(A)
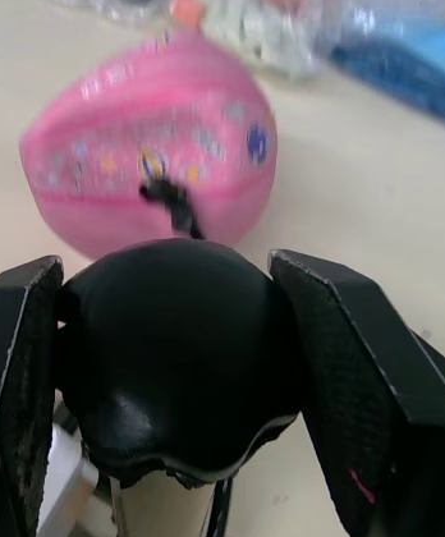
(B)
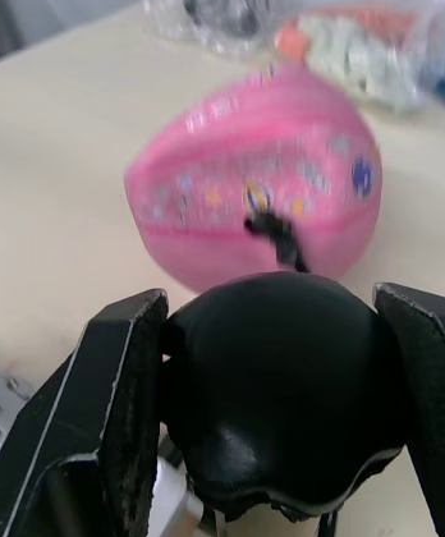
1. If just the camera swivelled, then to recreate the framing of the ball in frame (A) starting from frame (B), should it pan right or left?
Right
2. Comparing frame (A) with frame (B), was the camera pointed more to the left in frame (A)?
No
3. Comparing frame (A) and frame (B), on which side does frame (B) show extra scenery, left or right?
Left
